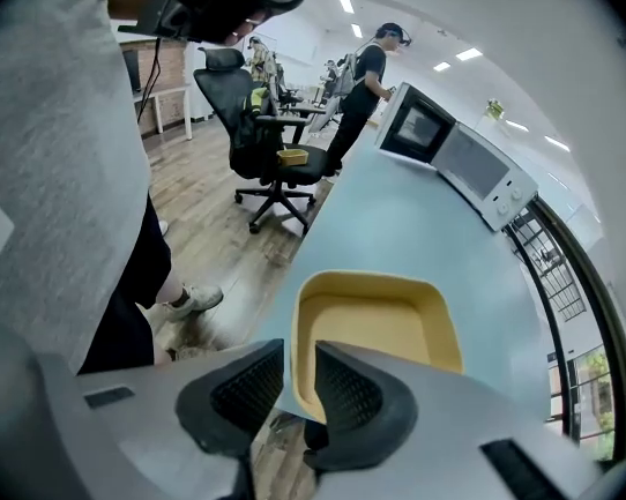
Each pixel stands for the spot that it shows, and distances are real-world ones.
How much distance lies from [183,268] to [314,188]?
1368 mm

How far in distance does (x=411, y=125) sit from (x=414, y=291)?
67.3cm

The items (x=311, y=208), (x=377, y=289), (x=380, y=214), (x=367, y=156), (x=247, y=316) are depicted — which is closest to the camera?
(x=377, y=289)

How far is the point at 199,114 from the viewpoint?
219.6 cm

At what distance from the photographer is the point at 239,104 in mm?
723

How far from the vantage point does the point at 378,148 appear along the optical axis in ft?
1.848

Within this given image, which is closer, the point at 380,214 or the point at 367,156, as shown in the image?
the point at 380,214

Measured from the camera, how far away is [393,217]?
0.329m

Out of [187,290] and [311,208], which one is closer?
[187,290]

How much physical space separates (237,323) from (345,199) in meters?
0.793

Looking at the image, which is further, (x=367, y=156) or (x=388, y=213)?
(x=367, y=156)

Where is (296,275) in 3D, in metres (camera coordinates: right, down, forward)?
(-0.019, 0.030, 0.200)

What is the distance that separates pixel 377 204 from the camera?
340 mm

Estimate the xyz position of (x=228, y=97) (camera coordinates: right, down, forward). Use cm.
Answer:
(-43.7, -80.8, 68.1)

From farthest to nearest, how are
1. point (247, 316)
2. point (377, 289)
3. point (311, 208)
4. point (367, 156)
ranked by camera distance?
point (311, 208)
point (247, 316)
point (367, 156)
point (377, 289)

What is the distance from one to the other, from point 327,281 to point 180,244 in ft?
3.850

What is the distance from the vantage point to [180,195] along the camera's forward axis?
3.905 feet

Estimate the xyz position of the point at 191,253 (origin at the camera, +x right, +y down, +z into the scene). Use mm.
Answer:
(-751, 21, 932)

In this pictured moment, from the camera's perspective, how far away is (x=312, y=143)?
2569 mm

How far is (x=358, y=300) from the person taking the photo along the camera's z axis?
15.9cm

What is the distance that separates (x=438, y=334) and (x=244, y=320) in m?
0.861

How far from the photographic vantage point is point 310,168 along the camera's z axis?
3.150 feet

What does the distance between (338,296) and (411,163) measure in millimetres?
755
